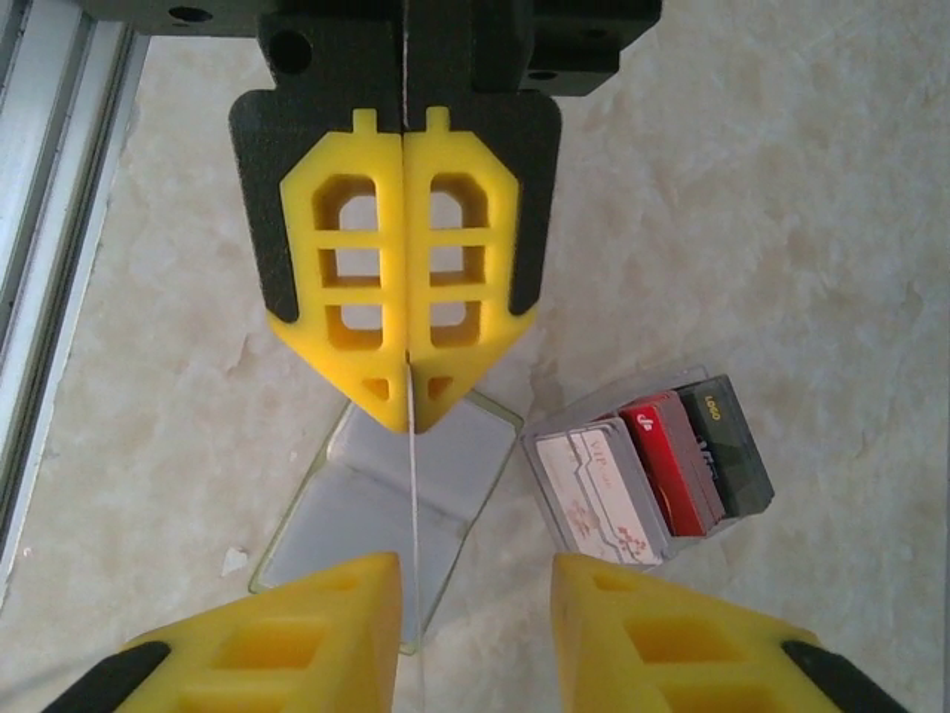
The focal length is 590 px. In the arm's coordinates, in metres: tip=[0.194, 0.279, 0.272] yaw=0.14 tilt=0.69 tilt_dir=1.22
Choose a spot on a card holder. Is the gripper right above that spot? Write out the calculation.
Card holder: at (356, 513)
Going straight down, the gripper lands at: (310, 486)
Error right in the picture ≈ 0.027 m
Error up in the picture ≈ -0.016 m
Picture right, in the arm's axes = (cos(yaw), sin(yaw)) = (cos(0.14), sin(0.14)) = (0.990, 0.140)
Picture up, in the arm's axes = (-sin(yaw), cos(yaw)) = (-0.140, 0.990)
Move = error right × picture right + error up × picture up = 0.027 × (0.990, 0.140) + (-0.016) × (-0.140, 0.990) = (0.029, -0.012) m
Goal = tip + move = (0.194, 0.279) + (0.029, -0.012) = (0.223, 0.267) m
Length of the move = √(0.029² + (-0.012)²) = 0.031 m
Lined up (within 0.02 m)? 0.031 ≥ 0.02, so no
